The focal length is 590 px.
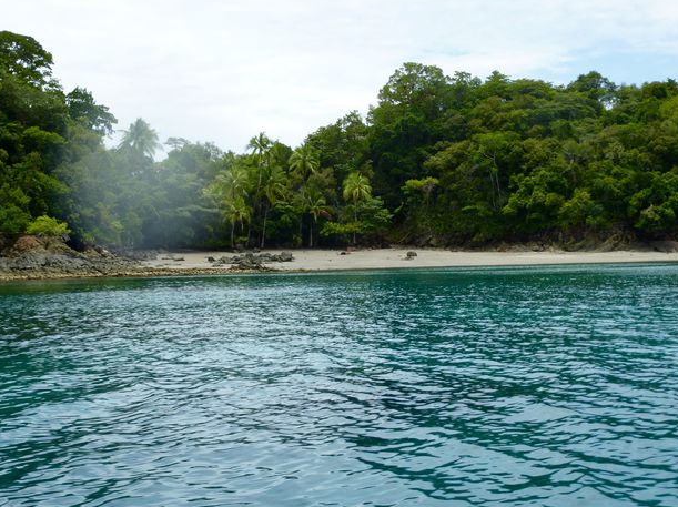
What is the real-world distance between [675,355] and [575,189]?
6650cm

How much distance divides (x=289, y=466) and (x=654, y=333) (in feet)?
55.3

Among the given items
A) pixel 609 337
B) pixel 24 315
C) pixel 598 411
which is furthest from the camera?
pixel 24 315

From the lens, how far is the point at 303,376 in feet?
53.5

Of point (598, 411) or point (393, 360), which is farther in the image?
point (393, 360)

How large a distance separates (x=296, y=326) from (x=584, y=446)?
1684 centimetres

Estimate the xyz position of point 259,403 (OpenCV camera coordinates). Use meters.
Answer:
(-1.86, 3.49, 13.66)

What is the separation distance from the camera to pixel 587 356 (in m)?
17.6

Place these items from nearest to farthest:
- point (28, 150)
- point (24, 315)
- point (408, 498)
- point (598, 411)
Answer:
1. point (408, 498)
2. point (598, 411)
3. point (24, 315)
4. point (28, 150)

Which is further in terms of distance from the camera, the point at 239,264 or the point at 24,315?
the point at 239,264

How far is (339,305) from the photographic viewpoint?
3346 centimetres

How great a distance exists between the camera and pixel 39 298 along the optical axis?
128ft

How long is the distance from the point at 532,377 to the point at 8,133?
69479 mm

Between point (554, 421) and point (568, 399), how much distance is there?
173 cm

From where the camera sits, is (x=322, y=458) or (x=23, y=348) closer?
(x=322, y=458)

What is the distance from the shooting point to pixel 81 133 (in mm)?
72634

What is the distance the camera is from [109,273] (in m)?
62.3

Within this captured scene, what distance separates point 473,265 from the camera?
227ft

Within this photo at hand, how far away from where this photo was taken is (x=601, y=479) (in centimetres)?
867

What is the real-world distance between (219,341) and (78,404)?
29.7 ft

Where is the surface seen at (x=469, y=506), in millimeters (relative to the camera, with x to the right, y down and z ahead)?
(1772, 3425, 7915)

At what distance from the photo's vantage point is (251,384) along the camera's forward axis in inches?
615

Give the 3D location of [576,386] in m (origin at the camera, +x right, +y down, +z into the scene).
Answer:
(5.77, 3.24, 14.22)
